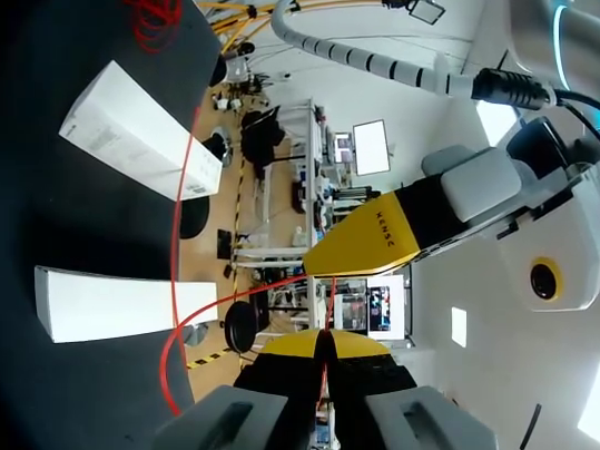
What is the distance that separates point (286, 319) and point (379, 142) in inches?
103.62

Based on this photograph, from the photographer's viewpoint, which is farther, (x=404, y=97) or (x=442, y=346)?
(x=442, y=346)

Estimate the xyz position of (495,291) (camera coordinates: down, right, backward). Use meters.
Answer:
(0.757, 2.190, -1.887)

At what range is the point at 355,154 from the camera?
239.2 cm

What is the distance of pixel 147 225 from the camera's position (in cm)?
34.5

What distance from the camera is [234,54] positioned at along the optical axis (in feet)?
4.923

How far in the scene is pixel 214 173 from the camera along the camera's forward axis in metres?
0.378

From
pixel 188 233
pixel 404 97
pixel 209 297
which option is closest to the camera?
pixel 209 297

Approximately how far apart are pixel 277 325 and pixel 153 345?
109.29 inches

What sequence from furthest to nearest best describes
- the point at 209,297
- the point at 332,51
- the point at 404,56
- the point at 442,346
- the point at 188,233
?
the point at 442,346
the point at 404,56
the point at 188,233
the point at 209,297
the point at 332,51

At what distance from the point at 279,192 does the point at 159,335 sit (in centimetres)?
311.6

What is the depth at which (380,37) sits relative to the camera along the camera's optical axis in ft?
5.857

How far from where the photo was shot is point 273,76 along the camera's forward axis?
245.2cm

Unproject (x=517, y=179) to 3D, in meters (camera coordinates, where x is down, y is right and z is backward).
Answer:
(-0.018, 0.080, -0.058)

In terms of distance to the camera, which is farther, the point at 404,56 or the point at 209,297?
the point at 404,56

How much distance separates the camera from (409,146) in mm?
3992

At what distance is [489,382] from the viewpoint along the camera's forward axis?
62.54 inches

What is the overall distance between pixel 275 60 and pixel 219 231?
1.973m

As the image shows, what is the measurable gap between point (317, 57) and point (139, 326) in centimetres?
282.9

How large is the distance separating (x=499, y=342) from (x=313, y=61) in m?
3.836

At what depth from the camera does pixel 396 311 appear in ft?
6.189

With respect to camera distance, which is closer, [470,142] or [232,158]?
[232,158]

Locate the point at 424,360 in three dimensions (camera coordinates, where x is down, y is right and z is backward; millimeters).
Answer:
(2695, 2390, -3589)
